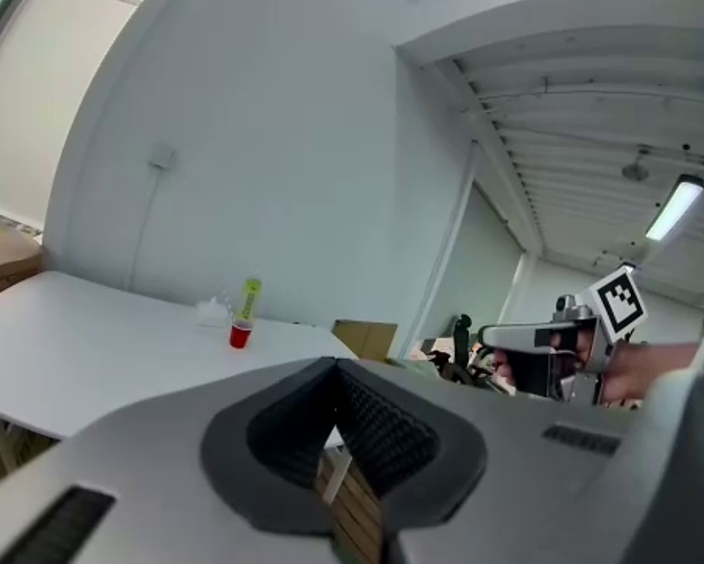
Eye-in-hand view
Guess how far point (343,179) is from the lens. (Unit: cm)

110.2 cm

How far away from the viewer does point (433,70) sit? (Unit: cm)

115.7 cm

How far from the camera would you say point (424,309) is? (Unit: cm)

199.5 cm

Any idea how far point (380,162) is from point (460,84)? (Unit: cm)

99.9 cm

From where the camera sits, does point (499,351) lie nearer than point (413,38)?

yes

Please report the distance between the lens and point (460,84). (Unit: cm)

129.6 cm

